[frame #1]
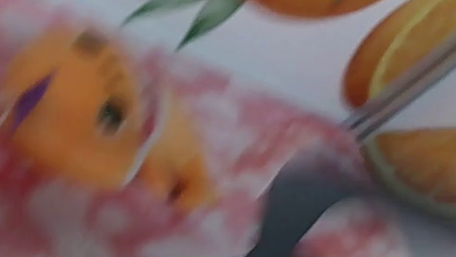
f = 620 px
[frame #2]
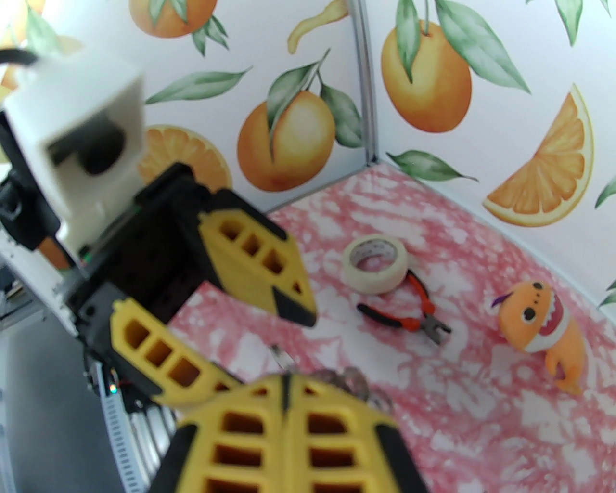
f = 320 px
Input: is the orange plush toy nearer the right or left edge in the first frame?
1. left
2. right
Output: 1
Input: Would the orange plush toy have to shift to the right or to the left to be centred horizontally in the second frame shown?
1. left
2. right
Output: 1
